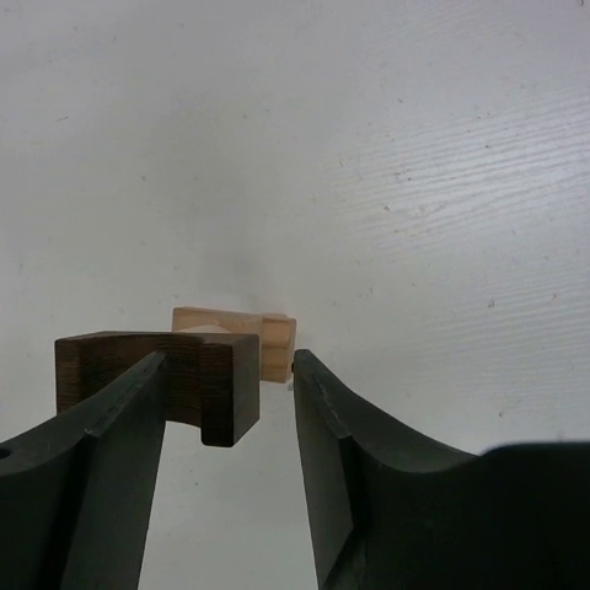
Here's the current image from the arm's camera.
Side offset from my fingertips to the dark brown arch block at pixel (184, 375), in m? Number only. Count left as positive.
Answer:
0.014
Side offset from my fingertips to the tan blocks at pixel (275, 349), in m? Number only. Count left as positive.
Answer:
-0.019
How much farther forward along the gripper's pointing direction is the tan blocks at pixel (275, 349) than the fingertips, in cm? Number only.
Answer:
4.6
